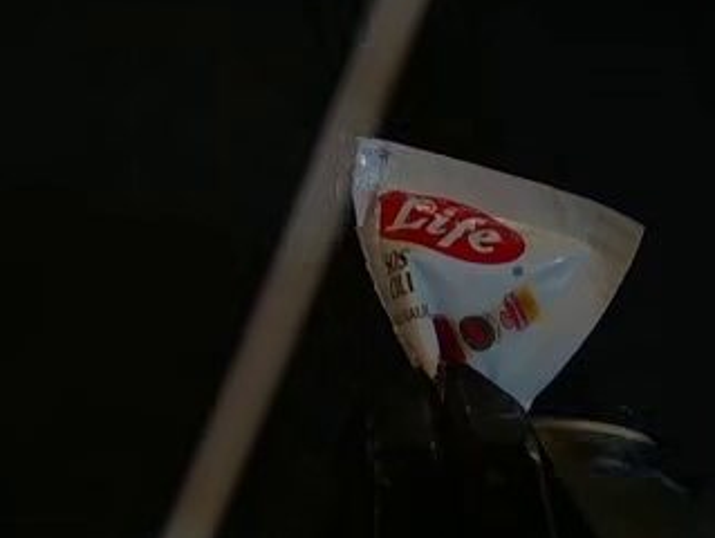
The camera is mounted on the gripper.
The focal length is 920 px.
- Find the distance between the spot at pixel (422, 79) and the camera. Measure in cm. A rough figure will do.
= 59
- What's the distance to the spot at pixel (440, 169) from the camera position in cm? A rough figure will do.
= 13
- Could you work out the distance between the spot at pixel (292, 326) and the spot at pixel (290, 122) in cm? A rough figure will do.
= 13
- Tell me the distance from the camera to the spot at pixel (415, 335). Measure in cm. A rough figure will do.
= 12
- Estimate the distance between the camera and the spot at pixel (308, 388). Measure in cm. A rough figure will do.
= 58
